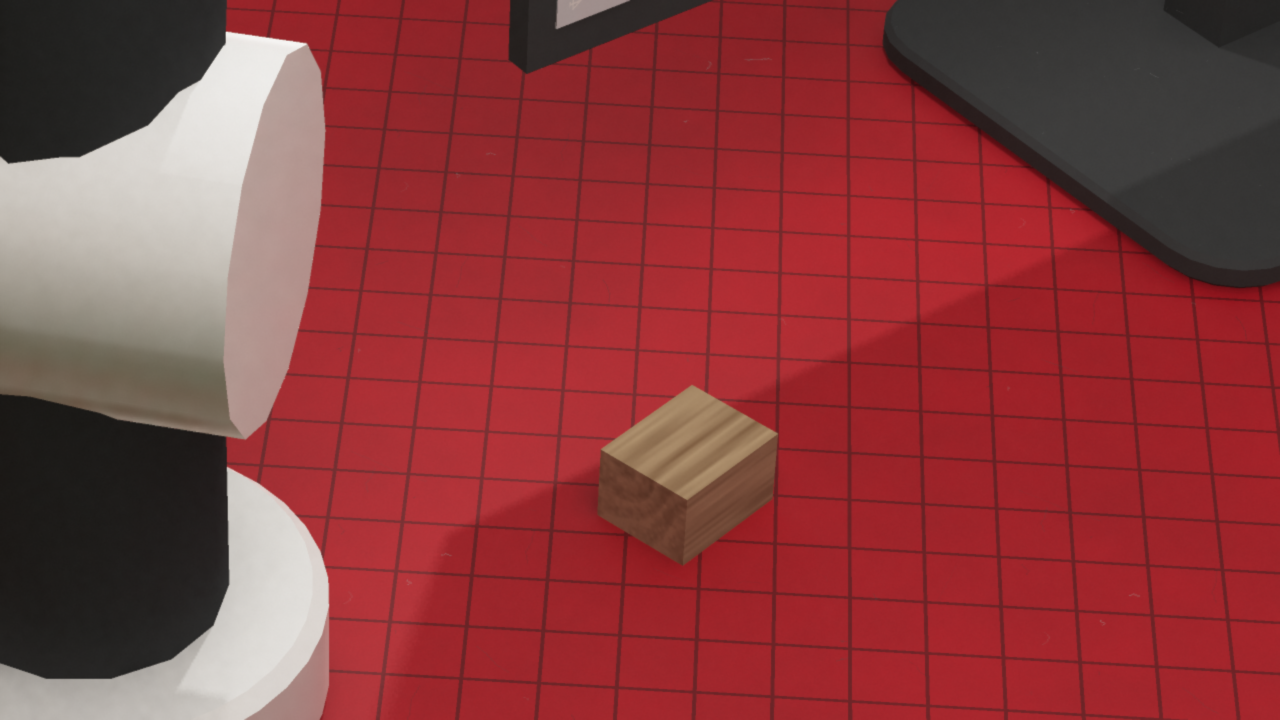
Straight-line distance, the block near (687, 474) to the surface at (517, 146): 0.6 feet.
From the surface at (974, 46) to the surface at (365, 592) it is 1.0 feet.
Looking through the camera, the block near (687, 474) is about 3.7 feet away.
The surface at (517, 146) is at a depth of 4.1 feet.
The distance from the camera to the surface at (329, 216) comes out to 4.0 feet.
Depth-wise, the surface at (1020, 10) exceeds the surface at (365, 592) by 0.7 feet.
